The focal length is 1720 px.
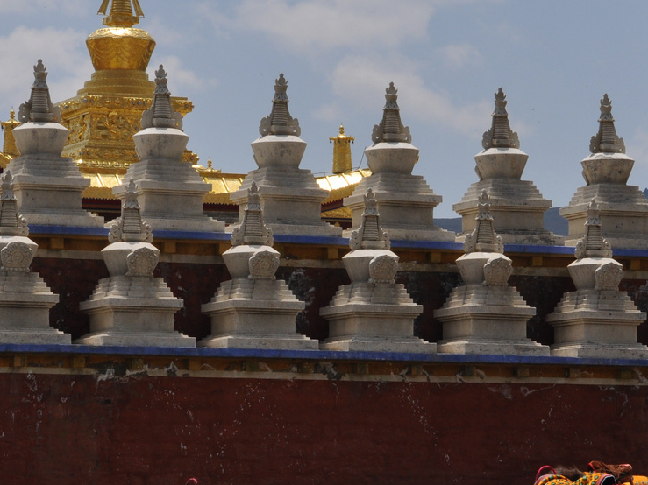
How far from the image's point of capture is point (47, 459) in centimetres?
2276

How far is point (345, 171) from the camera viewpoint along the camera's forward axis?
1465 inches

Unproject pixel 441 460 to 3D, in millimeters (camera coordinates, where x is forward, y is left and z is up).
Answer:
(24640, -1688, -3143)

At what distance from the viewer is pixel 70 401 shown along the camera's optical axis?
23.0 meters

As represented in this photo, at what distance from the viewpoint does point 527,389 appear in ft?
83.0

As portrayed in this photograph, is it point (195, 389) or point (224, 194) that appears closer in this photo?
point (195, 389)

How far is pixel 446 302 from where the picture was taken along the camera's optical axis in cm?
2616

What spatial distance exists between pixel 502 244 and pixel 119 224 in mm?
5902

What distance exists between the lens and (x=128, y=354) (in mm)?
23206

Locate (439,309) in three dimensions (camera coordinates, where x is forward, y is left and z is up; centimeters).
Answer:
(2585, -174, -101)

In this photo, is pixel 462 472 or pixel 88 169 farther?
pixel 88 169

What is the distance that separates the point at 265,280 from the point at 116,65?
28.7ft

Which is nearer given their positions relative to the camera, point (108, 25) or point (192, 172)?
point (192, 172)

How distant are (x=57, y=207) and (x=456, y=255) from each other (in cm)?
616

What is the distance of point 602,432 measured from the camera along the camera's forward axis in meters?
25.7

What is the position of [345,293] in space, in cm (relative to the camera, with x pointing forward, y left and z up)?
(2501, -32, -75)

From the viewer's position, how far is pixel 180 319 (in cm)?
2489

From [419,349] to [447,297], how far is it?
6.02 ft

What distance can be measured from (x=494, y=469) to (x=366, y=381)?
2.32 meters

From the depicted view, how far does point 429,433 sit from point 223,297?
11.7ft

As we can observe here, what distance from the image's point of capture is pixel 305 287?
25.6 m
